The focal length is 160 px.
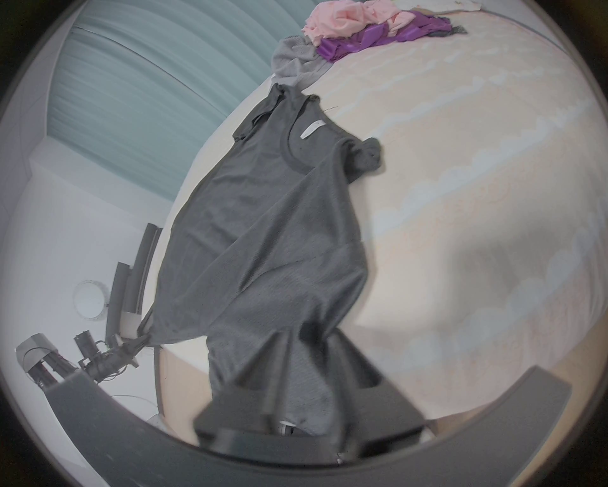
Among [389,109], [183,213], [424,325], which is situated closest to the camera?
[424,325]

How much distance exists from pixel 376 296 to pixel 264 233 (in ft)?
0.385

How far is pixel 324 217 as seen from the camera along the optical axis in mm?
133

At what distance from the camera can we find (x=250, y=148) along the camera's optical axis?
0.263 meters

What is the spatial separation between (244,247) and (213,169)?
0.339 meters

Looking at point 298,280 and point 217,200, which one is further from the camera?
point 217,200

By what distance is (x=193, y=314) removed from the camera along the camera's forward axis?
0.646 ft

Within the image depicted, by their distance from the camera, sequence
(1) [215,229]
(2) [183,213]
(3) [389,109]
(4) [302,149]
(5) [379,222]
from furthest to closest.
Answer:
(2) [183,213], (1) [215,229], (4) [302,149], (3) [389,109], (5) [379,222]

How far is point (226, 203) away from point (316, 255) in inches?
7.09

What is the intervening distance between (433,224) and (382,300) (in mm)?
50

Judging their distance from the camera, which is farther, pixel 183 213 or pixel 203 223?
pixel 183 213

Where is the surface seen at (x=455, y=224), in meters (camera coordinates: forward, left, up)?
(0.068, -0.081, 0.010)

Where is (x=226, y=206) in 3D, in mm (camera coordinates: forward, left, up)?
(229, 115, 55)

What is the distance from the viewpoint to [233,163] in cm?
28.9

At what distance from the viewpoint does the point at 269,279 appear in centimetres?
15.0

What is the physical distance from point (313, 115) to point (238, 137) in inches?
8.05

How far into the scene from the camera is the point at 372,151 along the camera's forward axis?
10.7cm

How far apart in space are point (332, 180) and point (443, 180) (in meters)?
0.082

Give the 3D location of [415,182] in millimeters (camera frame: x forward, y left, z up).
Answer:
(88, -71, 39)

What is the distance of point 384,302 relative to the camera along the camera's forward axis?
0.256 feet

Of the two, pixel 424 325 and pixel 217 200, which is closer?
pixel 424 325

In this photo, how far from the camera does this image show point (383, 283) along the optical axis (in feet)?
0.269

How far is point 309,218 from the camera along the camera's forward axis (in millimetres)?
143
